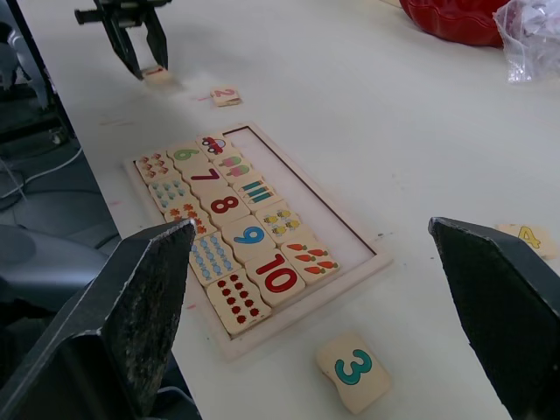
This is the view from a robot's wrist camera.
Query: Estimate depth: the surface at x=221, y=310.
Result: 20.3 centimetres
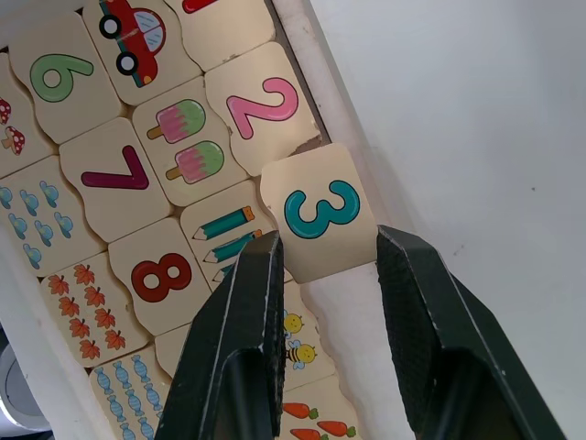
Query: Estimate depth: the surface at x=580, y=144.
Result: 11.1 centimetres
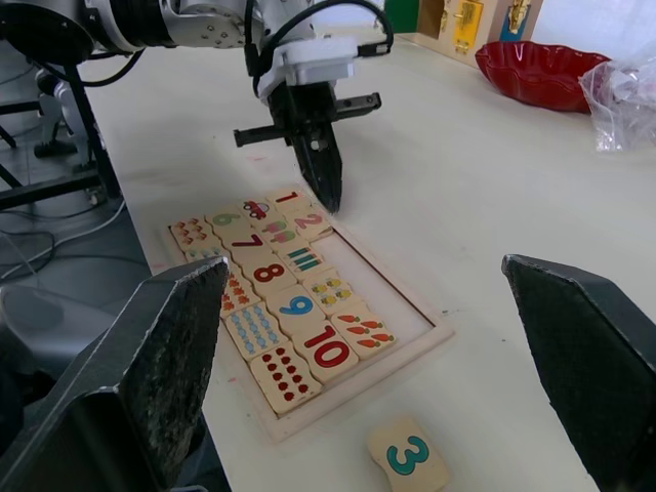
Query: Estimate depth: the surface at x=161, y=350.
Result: 6.5 centimetres
